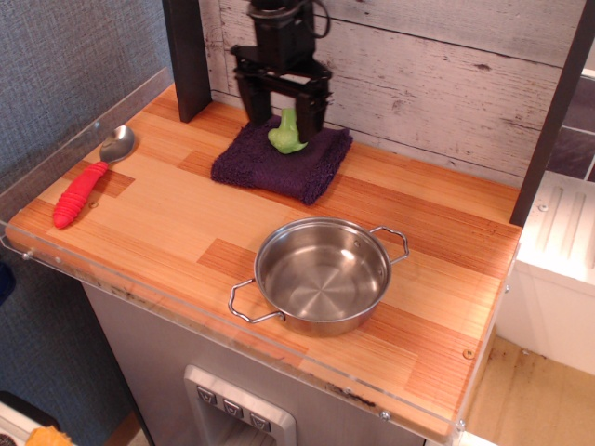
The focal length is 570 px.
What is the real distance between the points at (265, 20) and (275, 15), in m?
0.009
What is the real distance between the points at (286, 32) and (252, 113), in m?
0.090
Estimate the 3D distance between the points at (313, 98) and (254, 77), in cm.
6.5
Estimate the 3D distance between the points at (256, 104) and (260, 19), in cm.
9.3
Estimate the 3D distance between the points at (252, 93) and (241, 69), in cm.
2.3
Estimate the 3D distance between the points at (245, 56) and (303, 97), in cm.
6.8
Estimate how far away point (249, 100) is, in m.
0.498
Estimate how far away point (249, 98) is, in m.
0.496
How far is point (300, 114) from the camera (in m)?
0.467
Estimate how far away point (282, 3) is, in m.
0.423
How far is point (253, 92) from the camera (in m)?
0.498
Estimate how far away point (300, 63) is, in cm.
46.1
